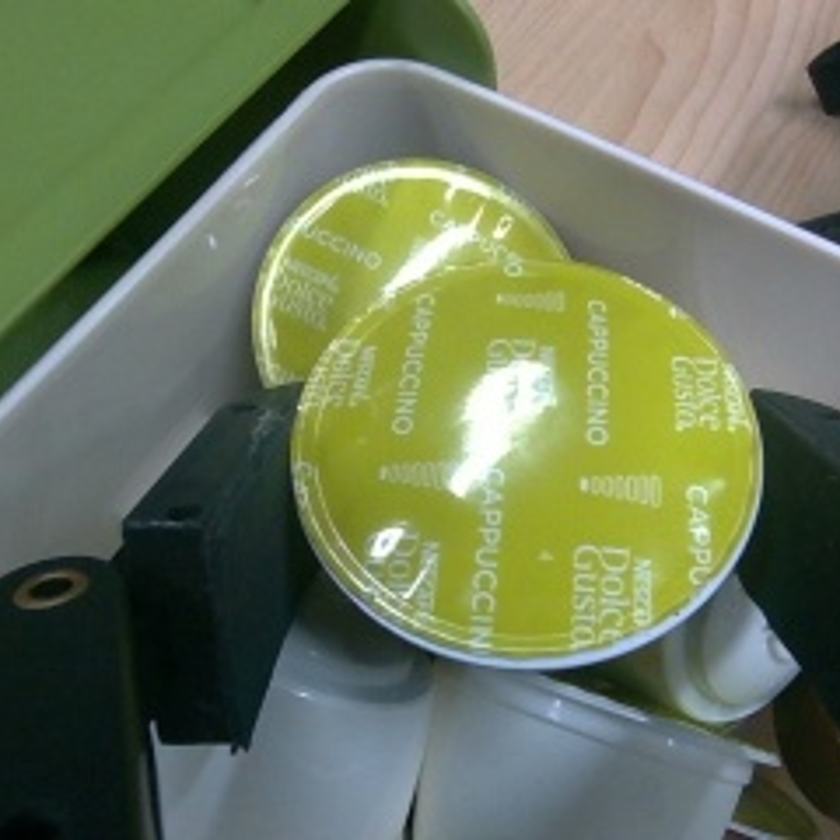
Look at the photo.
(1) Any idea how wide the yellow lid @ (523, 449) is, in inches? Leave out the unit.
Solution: 1.8
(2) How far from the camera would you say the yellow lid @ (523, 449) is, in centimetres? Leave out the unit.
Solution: 7.5
